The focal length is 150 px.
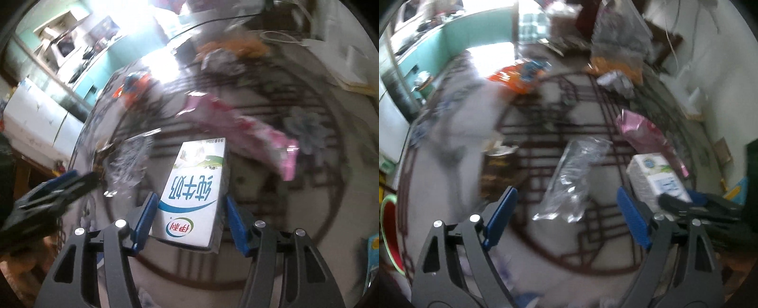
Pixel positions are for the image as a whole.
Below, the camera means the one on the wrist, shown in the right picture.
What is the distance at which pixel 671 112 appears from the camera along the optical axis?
33.4 cm

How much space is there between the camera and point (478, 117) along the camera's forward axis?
0.23m

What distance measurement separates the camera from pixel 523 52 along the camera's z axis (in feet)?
1.19

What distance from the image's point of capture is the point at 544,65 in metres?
0.22

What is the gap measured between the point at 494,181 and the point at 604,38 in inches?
15.07

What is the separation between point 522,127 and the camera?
22.9 cm

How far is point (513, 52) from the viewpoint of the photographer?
1.166 feet

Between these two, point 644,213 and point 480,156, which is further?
point 480,156

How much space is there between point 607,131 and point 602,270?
0.742 ft

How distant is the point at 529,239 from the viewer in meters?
0.15

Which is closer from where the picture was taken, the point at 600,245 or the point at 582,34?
the point at 600,245

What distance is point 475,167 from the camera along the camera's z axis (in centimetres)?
18.4

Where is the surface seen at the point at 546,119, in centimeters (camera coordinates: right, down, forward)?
(-3.7, -5.0, 24.4)

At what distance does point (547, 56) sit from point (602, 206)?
0.40m

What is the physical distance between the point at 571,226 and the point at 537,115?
0.18m

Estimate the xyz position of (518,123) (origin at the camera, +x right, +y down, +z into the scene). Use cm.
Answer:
(-8.2, -4.1, 23.1)

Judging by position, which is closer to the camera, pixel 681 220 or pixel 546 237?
pixel 681 220

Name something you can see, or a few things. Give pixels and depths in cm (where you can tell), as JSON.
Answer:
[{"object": "orange packet", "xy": [521, 76], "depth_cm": 22.1}, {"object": "clear plastic wrapper", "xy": [573, 178]}, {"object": "pink wrapper", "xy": [646, 135], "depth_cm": 19.9}, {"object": "patterned table", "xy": [544, 249], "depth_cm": 14.9}]
